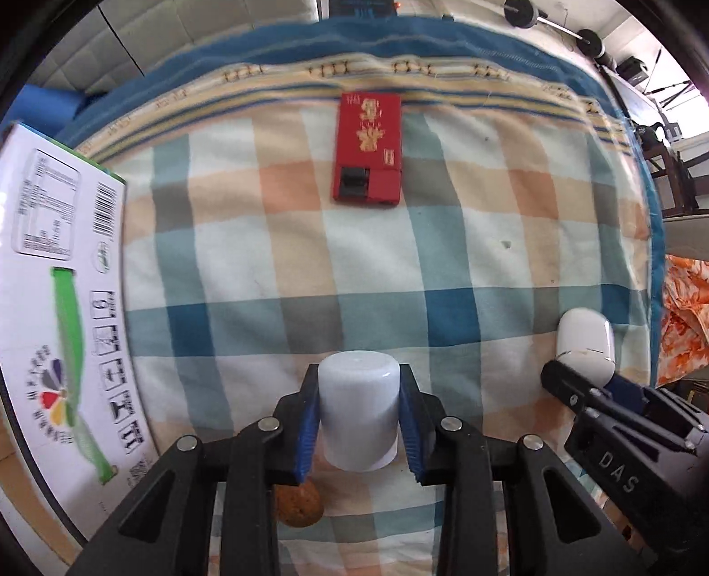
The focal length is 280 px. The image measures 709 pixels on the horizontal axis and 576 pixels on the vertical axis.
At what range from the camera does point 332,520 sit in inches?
5.35

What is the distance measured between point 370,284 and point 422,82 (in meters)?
0.13

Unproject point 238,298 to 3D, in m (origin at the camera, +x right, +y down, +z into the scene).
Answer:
(-0.061, 0.005, 0.137)

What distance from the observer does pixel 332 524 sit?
0.446 feet

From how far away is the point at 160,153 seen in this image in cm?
13.3

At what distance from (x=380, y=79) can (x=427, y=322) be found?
5.84 inches

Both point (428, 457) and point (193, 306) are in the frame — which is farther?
point (193, 306)

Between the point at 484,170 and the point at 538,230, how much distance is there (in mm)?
50

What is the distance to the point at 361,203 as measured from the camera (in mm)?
139

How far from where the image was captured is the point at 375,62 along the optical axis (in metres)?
0.13

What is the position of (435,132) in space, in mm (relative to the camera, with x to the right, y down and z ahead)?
(47, -91, 139)

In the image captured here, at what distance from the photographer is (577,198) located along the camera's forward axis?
0.14 metres

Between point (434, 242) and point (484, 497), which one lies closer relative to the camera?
point (484, 497)

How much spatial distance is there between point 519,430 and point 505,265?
109 mm

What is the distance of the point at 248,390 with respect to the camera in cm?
13.6

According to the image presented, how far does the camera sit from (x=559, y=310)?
0.466 feet

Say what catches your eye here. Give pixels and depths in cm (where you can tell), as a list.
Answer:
- checked blanket (275, 282): 13.8 cm
- white cap (358, 417): 9.5 cm
- big printed carton (54, 282)
- red card box (368, 149): 13.3 cm
- small brown ball (298, 505): 11.9 cm

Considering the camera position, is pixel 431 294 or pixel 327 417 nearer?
pixel 327 417
